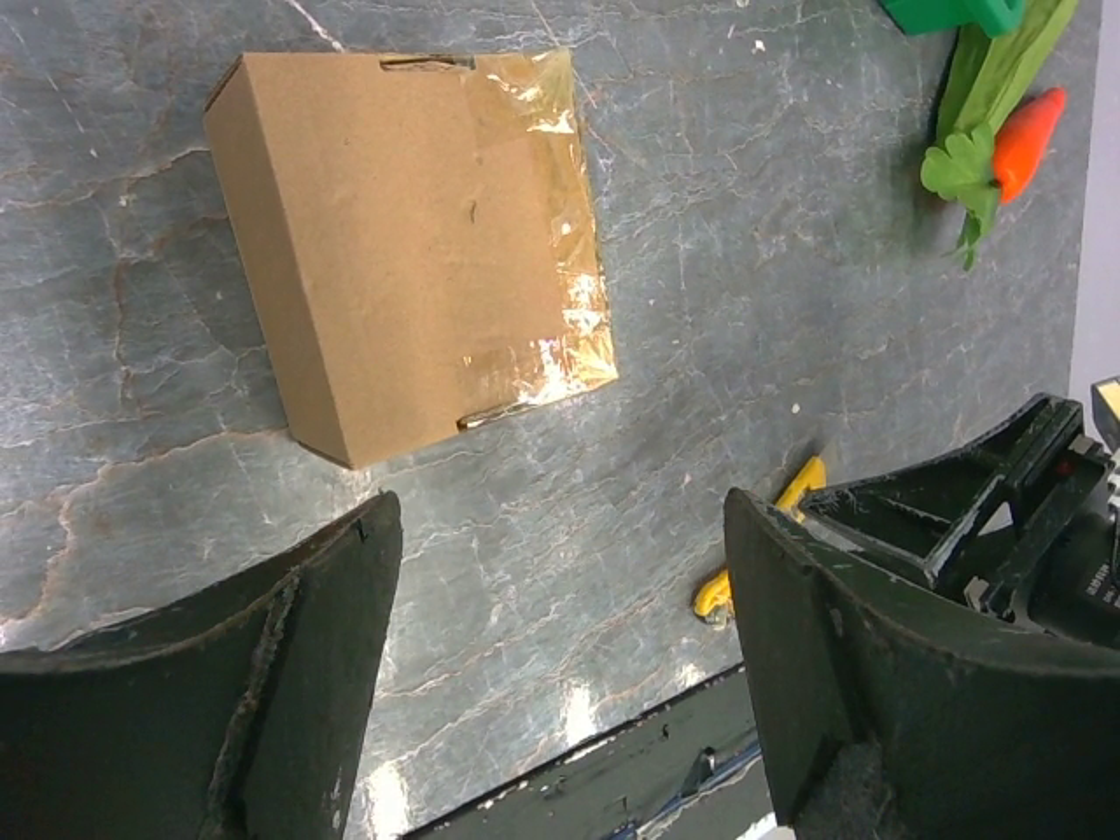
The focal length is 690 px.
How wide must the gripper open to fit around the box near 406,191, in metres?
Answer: 0.114 metres
